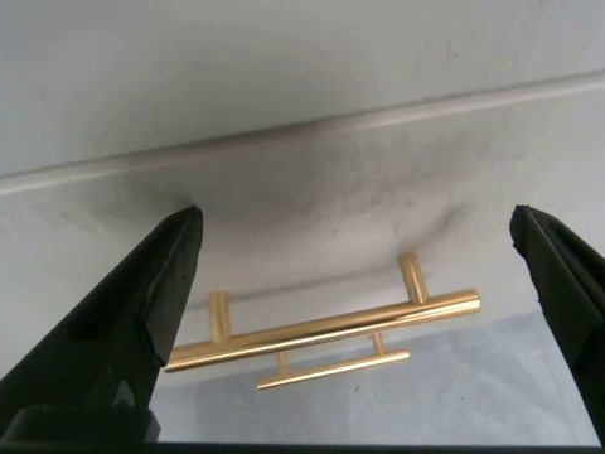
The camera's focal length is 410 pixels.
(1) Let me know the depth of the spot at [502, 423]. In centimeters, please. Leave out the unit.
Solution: 52.5
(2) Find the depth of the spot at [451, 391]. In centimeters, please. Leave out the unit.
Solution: 54.8
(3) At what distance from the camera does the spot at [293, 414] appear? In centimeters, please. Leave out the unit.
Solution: 56.1
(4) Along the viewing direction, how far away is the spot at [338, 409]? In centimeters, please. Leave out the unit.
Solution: 55.9
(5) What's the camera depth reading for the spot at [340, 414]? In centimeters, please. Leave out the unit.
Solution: 55.5
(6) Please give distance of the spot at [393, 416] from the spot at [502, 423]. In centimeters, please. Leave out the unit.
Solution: 14.3
